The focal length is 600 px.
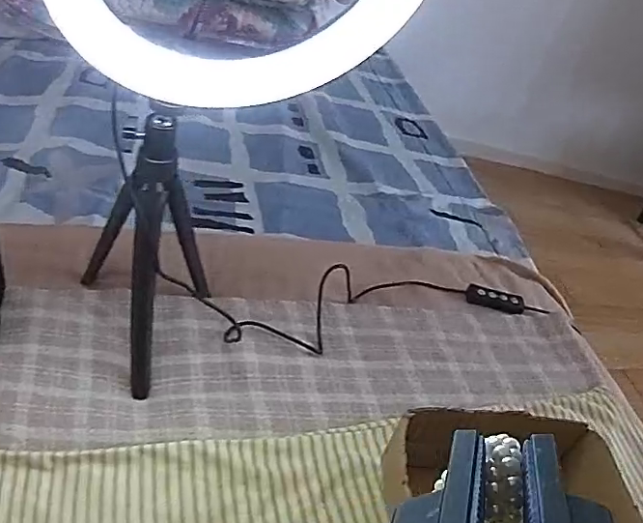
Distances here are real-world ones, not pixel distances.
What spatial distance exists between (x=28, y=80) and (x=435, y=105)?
1259mm

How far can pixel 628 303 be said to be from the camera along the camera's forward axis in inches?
55.40

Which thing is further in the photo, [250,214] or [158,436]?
[250,214]

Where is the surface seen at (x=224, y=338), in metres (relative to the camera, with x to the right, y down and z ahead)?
(-0.085, 0.064, 0.507)

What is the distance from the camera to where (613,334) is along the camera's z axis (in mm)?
1264

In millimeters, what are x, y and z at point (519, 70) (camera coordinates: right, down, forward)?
(595, -613, 1735)

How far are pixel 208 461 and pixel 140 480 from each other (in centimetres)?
5.2

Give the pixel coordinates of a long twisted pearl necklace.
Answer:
(505,502)

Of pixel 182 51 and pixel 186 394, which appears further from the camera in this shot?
pixel 186 394

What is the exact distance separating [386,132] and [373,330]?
1.838 feet

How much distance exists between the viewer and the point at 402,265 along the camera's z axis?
66.8 cm

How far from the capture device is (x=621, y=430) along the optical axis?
0.51 metres

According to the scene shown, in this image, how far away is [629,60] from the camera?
173.3cm

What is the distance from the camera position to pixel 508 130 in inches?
73.63

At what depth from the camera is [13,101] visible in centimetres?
78.5

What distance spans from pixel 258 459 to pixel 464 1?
5.020 ft

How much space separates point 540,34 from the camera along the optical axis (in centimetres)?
166.3

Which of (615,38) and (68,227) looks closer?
(68,227)
